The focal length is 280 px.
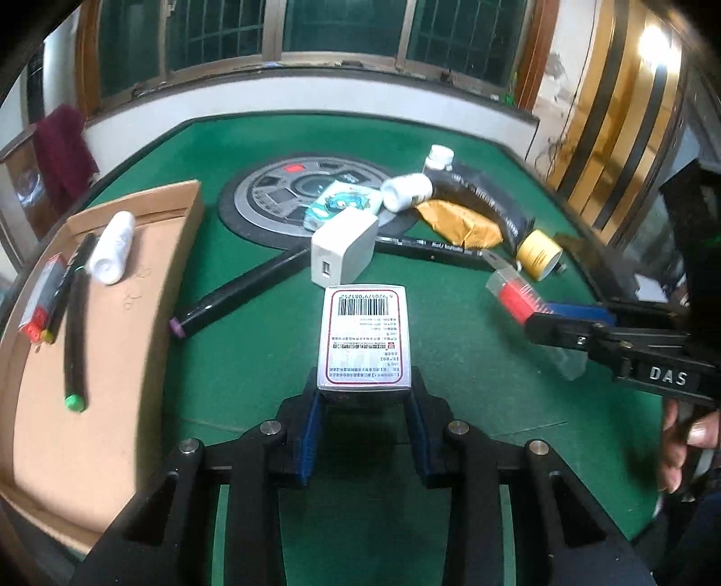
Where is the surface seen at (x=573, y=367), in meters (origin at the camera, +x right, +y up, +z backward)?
(0.152, -0.045, -0.152)

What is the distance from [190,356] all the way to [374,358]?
0.118 metres

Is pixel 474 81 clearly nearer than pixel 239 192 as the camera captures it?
No

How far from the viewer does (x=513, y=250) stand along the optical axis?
0.243m

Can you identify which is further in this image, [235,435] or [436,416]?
[235,435]

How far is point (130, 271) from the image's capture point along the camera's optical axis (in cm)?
17.4

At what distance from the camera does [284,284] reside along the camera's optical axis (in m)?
0.190

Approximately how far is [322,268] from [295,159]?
240mm

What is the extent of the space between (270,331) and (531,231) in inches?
10.49

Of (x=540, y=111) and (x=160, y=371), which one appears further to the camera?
(x=540, y=111)

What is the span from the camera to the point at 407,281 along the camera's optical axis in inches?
8.12

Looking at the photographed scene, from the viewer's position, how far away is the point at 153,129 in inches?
36.83

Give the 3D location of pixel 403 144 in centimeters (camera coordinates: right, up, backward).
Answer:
(7.4, 28.6, -43.3)

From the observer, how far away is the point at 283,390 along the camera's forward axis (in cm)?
14.2

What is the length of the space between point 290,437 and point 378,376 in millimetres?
37

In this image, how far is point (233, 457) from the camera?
6.5cm

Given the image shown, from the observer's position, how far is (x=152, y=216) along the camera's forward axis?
0.694ft
